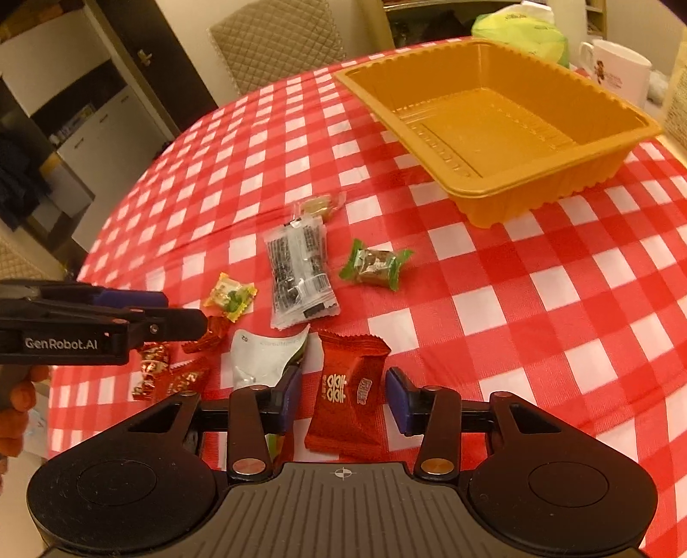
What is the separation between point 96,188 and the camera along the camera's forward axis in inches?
67.05

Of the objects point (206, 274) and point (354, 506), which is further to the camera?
point (206, 274)

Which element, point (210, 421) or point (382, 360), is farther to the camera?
point (382, 360)

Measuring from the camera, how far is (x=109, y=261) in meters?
0.372

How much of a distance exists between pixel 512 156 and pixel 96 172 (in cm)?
255.9

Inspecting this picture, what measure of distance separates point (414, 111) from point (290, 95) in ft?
0.842

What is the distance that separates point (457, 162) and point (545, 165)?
12.4 centimetres

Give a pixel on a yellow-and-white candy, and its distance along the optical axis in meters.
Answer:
(229, 298), 0.234 meters

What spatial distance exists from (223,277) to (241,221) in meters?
0.066

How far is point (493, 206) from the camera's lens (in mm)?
183

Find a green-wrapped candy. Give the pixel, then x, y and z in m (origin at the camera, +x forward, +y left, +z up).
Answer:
[375, 266], at (0.206, -0.021, 0.020)

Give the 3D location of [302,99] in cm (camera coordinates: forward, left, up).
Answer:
(43.8, 6.5, 31.3)

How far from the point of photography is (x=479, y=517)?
0.139ft

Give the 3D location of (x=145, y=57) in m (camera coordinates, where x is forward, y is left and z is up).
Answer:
(1.908, 1.843, 2.230)

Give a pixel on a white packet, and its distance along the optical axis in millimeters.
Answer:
(262, 353), 203 millimeters

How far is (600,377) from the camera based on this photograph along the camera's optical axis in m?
0.134

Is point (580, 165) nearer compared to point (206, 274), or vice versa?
point (580, 165)

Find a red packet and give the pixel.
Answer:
[348, 399]

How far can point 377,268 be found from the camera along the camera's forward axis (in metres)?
0.205

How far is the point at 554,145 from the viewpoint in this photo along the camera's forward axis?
0.767 ft

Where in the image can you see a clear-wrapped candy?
(320, 204)

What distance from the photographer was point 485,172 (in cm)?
23.9

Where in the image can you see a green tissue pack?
[521, 31]
